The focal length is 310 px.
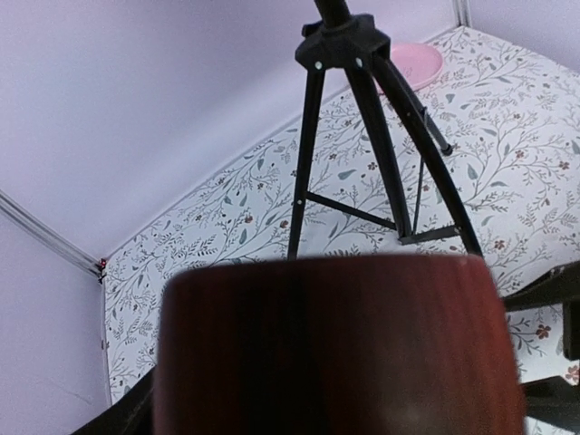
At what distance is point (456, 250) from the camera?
0.35m

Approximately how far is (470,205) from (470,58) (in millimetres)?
397

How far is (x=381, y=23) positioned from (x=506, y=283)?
606 mm

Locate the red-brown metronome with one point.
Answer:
[331, 344]

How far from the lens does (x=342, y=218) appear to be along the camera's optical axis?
0.46 metres

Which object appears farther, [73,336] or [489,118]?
[73,336]

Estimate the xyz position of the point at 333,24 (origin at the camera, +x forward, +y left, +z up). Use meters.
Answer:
(0.171, -0.030, 0.120)

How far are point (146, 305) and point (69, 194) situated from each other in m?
0.31

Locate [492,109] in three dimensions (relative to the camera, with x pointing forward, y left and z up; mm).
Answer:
(441, -360, 183)

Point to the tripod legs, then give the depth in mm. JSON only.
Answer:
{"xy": [374, 121], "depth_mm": 235}

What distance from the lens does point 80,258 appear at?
663 millimetres

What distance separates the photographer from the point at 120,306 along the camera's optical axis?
0.56 metres

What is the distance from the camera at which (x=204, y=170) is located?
67.8 centimetres

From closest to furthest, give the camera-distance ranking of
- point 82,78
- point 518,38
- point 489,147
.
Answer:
1. point 489,147
2. point 82,78
3. point 518,38

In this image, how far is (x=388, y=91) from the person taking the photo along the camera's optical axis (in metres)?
0.18

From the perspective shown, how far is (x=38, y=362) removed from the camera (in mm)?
398

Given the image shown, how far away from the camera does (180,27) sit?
47.5 cm

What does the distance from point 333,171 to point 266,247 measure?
17.1 centimetres

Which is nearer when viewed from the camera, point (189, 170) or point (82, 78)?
point (82, 78)
